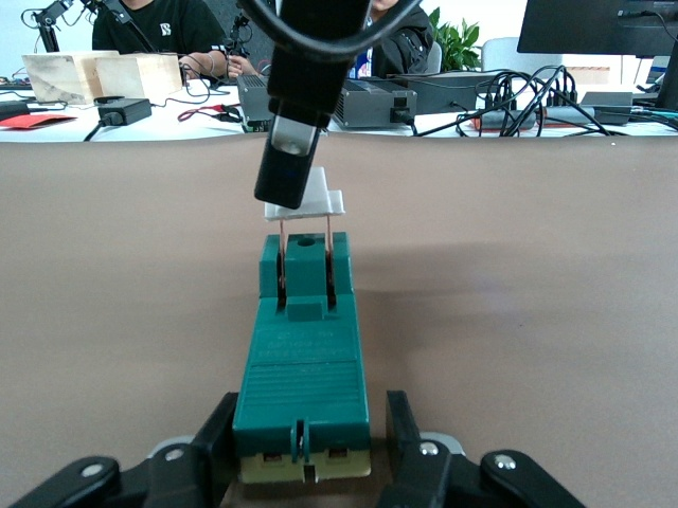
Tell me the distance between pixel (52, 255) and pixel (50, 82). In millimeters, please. Just about 811 millimeters.
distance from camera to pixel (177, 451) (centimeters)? About 11.4 centimeters from the camera.
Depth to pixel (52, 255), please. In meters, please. The camera is 0.279 meters from pixel (52, 255).
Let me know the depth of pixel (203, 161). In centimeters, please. It's 48.0 centimeters away.
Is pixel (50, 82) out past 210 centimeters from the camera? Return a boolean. false
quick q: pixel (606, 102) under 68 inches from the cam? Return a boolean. true
